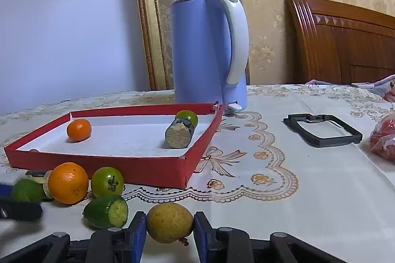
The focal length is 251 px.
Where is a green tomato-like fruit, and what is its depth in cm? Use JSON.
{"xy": [107, 181], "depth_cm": 23.5}
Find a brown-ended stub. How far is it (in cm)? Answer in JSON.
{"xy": [179, 136], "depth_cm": 32.5}
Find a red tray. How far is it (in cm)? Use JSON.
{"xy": [139, 167], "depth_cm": 25.2}
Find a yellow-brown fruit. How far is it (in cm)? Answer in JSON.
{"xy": [170, 223], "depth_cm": 12.8}
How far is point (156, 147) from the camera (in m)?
0.352
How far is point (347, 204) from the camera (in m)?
0.184
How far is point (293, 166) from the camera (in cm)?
25.8
